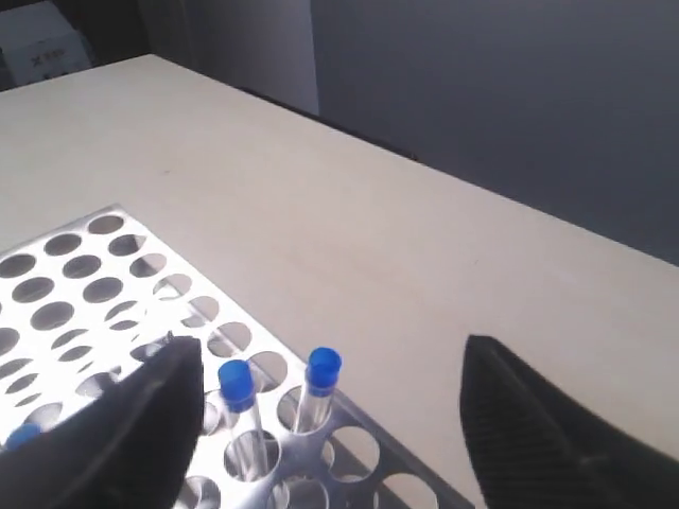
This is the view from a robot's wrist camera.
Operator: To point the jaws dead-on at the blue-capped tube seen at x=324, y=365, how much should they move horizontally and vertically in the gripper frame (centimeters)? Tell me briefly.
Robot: Move 0.4 centimetres to the left and 3.5 centimetres down.
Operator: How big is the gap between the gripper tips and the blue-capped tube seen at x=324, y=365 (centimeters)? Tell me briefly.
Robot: I'd put it at 6.5 centimetres.
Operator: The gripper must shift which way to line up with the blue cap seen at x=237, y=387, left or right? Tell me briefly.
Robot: Left for the blue cap seen at x=237, y=387.
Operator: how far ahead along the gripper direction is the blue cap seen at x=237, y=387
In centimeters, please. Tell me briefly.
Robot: That'd be 5.0 centimetres.
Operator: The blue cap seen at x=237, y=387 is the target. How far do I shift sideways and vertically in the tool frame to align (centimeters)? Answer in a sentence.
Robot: It's 3.4 centimetres to the left and 4.1 centimetres down in the gripper's frame.
